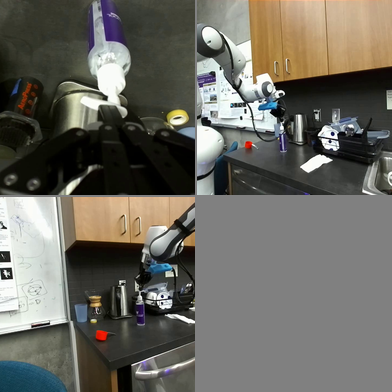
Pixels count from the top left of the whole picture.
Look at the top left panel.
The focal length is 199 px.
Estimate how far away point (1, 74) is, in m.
0.441
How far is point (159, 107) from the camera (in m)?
0.467
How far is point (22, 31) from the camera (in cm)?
36.2
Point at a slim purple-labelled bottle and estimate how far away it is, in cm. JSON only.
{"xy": [109, 50], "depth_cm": 19.8}
